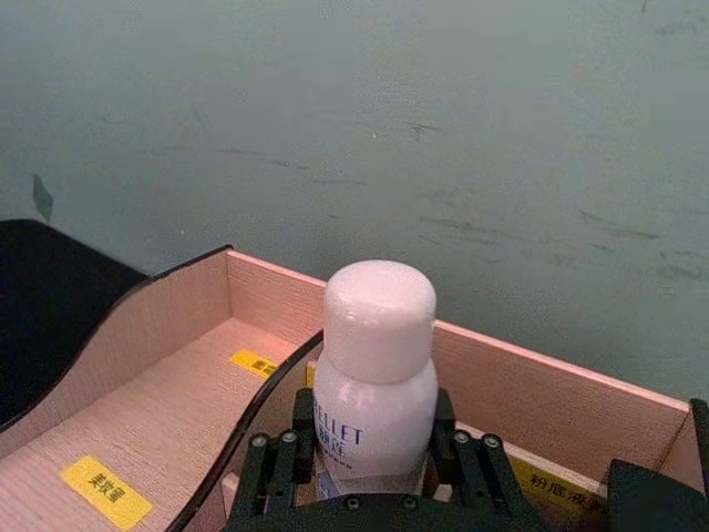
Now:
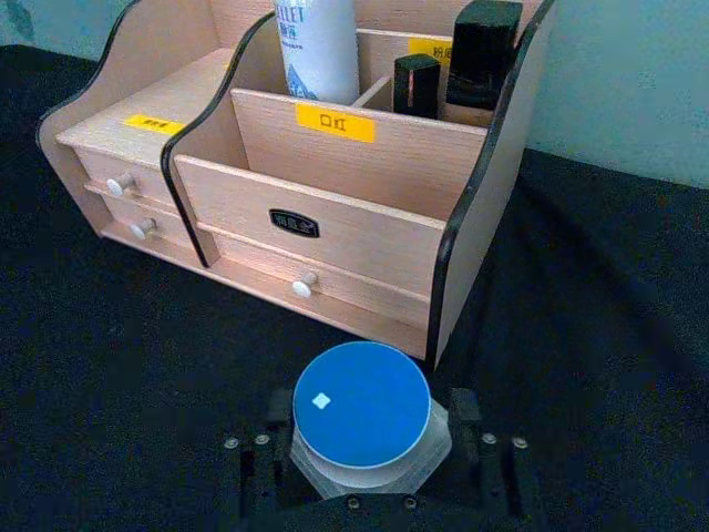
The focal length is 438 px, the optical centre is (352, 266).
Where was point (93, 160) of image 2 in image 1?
out of view
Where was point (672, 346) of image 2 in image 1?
out of view
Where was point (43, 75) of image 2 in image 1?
[39, 267]
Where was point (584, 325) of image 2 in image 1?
out of view
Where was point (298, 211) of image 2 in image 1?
out of view
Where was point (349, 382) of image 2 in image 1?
out of view
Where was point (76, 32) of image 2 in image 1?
[90, 226]
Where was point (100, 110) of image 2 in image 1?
[40, 432]
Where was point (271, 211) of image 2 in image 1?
out of view
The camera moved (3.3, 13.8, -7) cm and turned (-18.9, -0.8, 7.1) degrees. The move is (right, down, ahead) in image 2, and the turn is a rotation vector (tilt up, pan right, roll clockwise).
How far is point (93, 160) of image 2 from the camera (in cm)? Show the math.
Same point in image 1: out of view, so can't triangulate
Estimated depth ~ 29.0 cm
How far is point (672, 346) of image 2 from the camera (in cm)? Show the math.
Same point in image 1: out of view, so can't triangulate
Estimated depth ~ 23.2 cm
